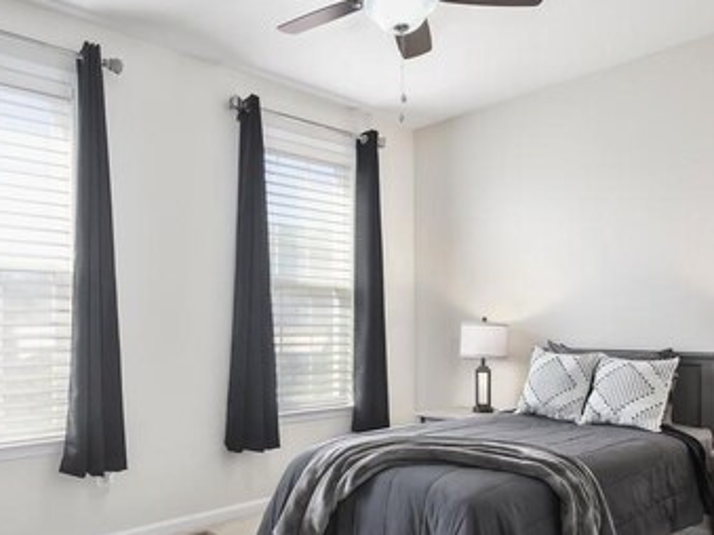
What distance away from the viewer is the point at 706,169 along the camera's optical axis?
370 cm

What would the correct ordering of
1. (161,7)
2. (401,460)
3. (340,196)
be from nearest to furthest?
(401,460), (161,7), (340,196)

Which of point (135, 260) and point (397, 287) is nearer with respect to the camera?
point (135, 260)

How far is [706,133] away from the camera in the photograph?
3716 millimetres

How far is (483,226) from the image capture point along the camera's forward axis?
4.73 meters

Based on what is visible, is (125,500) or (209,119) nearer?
(125,500)

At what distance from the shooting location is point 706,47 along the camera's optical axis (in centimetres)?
375

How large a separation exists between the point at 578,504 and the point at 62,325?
2.49 meters

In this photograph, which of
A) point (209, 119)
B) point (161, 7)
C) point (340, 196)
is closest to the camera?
point (161, 7)

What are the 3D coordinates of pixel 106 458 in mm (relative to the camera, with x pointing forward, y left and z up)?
(3071, 1256, -955)

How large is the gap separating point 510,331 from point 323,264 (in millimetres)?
1370

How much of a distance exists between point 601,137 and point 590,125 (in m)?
0.11

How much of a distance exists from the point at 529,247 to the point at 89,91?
2.87 meters

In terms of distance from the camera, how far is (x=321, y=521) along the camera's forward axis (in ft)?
7.61

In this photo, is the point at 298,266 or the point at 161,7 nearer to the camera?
the point at 161,7

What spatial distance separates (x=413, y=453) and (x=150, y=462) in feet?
5.63

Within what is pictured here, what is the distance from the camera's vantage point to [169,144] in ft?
12.0

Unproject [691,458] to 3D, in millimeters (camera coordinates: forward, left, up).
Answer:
(3135, -1593, -922)

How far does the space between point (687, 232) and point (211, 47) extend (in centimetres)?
284

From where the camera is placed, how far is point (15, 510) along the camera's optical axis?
2.87 metres

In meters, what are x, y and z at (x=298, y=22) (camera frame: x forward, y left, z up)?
(2.79, 0.25, 1.01)

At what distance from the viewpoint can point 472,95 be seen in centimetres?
454

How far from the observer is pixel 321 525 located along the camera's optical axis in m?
2.32
